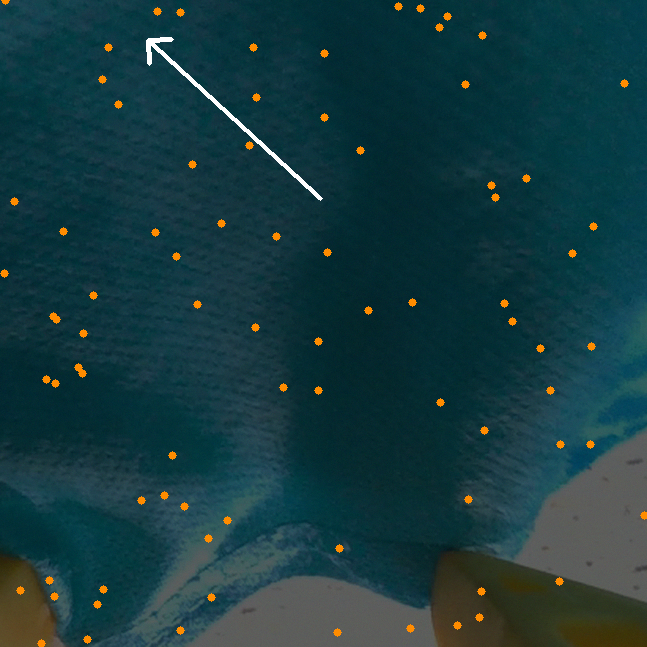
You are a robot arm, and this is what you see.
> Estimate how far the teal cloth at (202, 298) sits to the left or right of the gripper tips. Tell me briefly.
0.005 m to the left, roughly.
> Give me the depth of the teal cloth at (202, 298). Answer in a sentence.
I'd say 0.077 m.
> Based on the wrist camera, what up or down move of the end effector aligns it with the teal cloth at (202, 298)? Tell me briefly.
Just 0.045 m up.
